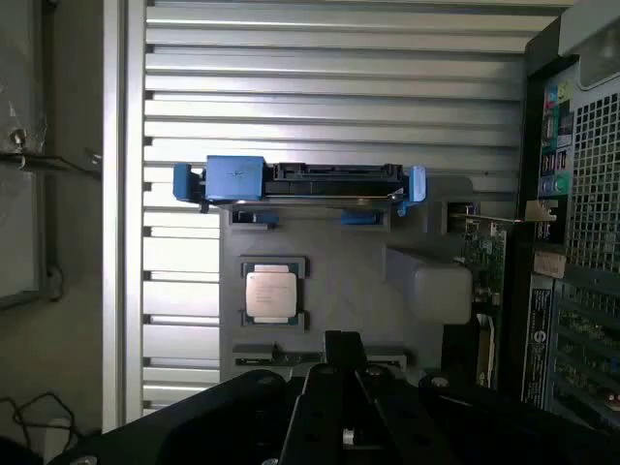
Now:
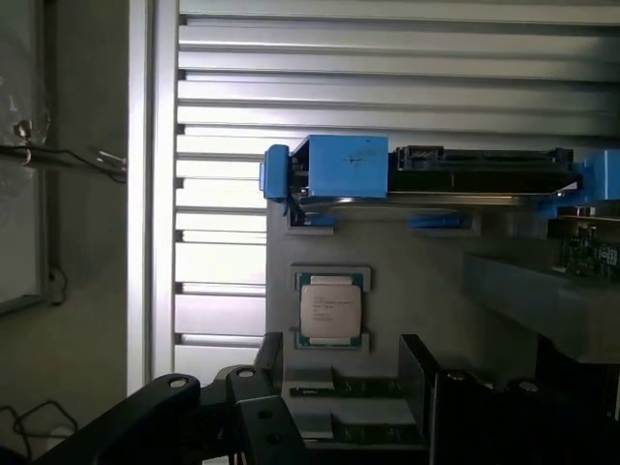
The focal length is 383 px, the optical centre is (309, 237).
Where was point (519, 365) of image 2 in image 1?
[434, 342]
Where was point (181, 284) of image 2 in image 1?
[150, 272]
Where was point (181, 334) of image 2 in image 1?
[150, 315]
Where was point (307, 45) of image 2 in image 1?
[254, 69]
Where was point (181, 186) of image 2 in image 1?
[149, 189]
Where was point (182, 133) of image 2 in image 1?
[149, 144]
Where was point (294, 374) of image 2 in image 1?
[241, 347]
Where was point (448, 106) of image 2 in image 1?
[373, 120]
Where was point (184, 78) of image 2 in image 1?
[151, 98]
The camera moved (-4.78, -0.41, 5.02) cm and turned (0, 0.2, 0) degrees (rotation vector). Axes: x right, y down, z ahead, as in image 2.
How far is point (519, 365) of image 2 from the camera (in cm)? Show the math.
Match in image 1: (434, 342)
Lens distortion: small
With the camera's turn undone = (434, 342) rotated by (0, -0.2, 0) degrees = (433, 342)
Shift in x = 433 − 519 = -86 px
Pixels from centre = 433 − 309 = 124 px
Depth = (focal length × move right − pixels from centre × move ahead) / shift = (383 × (-4.78) − 124 × 5.02) / (-86) = (-1830.74 − 622.48) / (-86) = -2453.22 / (-86) = 28.5 cm
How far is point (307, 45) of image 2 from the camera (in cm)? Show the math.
Match in image 1: (254, 69)
Lens distortion: small
With the camera's turn undone = (254, 69) rotated by (0, -0.2, 0) degrees = (253, 69)
Shift in x = 253 − 307 = -54 px
Pixels from centre = 253 − 309 = -56 px
Depth = (focal length × move right − pixels from centre × move ahead) / shift = (383 × (-4.78) − (-56) × 5.02) / (-54) = (-1830.74 − (-281.12)) / (-54) = -1549.62 / (-54) = 28.7 cm
